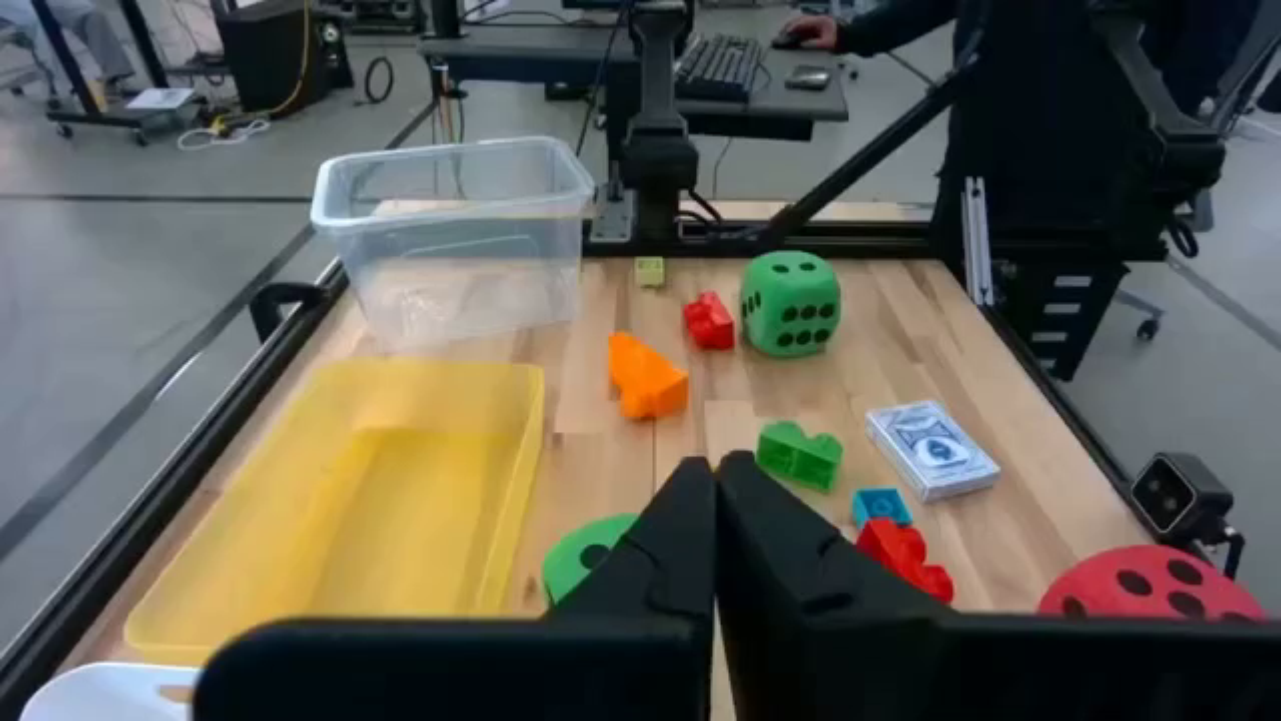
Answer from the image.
**Thinking about their actual sizes, which is smaller, the green block located at (789,297) or the white bin located at (447,219)?**
the green block

**The green block located at (789,297): which way does the white bin located at (447,219) have to move to get there, right or left?**
right

**Which way along the image's horizontal axis does the white bin located at (447,219) need to go to meet the small blue block located at (877,501)? Reply with left or right.**
right

**If you start at the green block located at (789,297) and move toward the small blue block located at (877,501) in the picture, do you go down or up?**
down

**Where is the white bin located at (447,219) vertically in the frame compared to the small blue block located at (877,501), up or down?**
up

